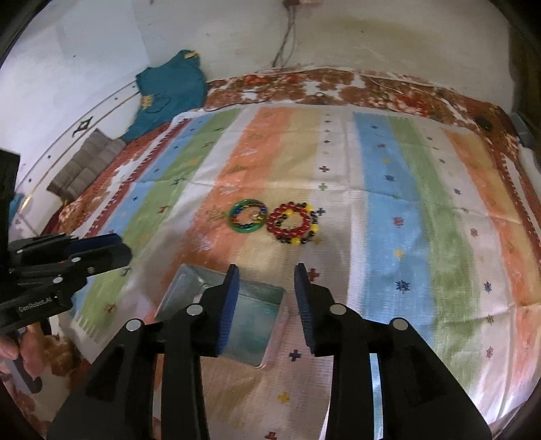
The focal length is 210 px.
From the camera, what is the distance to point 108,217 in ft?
1.448

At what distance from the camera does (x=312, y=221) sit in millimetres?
337

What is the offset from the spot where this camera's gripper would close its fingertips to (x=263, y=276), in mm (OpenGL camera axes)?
(-10, -44, -168)

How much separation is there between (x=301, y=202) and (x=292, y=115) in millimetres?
376

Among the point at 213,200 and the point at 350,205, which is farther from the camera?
the point at 213,200

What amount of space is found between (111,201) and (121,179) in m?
0.107

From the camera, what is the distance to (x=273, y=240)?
33.5 cm

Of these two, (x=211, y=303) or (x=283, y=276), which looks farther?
(x=283, y=276)

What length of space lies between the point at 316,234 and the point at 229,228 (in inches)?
5.96

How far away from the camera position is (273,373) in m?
0.201

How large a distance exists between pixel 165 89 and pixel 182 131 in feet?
1.354

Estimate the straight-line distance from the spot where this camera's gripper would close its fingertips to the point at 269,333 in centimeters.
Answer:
15.0

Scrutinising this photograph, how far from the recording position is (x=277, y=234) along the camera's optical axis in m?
0.331

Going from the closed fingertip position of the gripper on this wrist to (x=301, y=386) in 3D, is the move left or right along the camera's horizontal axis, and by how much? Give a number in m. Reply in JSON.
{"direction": "right", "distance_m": 0.035}

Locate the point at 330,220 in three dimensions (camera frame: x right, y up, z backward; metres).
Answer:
(0.100, 0.002, -0.335)

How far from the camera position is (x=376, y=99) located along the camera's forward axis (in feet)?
2.018

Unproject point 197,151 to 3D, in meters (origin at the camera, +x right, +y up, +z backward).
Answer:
(-0.208, 0.201, -0.547)

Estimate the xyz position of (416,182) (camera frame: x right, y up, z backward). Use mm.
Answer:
(310, 84, -358)

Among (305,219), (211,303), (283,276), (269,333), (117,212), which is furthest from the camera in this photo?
(117,212)

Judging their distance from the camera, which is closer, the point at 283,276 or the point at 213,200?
the point at 283,276

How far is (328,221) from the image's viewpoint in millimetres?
333

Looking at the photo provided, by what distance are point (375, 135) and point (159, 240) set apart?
578 mm

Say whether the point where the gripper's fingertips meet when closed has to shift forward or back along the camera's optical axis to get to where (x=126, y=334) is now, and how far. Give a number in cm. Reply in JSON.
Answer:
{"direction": "back", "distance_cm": 7.1}

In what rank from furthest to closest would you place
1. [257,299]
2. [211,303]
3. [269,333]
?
[257,299] → [269,333] → [211,303]

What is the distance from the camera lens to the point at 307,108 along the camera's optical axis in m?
0.623

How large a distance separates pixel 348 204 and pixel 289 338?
240 millimetres

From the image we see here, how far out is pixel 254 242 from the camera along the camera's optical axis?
0.338m
